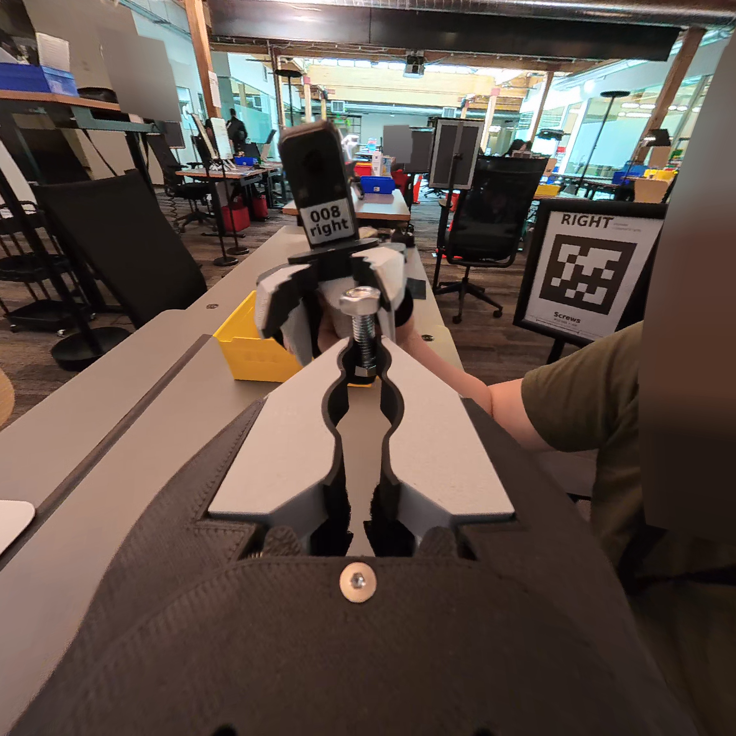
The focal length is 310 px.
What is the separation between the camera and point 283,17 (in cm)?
458.5

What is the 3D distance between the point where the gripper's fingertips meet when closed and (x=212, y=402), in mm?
480

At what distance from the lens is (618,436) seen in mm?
331

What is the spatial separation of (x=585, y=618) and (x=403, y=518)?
0.036m

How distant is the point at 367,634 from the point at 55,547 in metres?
0.481

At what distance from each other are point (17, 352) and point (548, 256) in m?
2.727

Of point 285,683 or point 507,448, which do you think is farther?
point 507,448

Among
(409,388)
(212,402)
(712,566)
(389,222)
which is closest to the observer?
(409,388)

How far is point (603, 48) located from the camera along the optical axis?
182.79 inches

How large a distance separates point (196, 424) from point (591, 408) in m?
0.552

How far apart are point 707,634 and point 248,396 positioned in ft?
1.979

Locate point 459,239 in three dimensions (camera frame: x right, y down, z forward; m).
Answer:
(0.626, -0.887, 2.122)

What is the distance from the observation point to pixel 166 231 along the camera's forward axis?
1.101m

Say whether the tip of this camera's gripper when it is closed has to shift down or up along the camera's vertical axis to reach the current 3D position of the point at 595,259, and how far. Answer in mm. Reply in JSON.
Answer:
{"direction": "up", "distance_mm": 216}

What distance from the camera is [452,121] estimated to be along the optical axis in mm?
1595

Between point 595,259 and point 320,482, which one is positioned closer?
point 320,482

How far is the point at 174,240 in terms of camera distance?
1125mm

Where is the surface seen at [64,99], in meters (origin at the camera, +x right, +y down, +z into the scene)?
(-1.503, -1.330, 1.532)

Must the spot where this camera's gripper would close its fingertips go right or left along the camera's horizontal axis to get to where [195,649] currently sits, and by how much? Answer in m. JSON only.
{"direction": "left", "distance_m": 0.024}

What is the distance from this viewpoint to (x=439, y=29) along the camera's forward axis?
464.1 centimetres

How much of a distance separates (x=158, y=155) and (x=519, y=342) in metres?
4.642

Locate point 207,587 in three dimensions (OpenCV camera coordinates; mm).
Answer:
(-26, 35, 50)

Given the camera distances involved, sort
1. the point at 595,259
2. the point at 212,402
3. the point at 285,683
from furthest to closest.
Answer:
the point at 595,259 → the point at 212,402 → the point at 285,683

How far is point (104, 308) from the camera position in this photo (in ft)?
7.464

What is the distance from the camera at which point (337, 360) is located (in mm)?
114

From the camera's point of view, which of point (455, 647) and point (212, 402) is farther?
point (212, 402)

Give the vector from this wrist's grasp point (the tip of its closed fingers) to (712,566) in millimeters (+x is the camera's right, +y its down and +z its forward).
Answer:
(283, 177, 100)
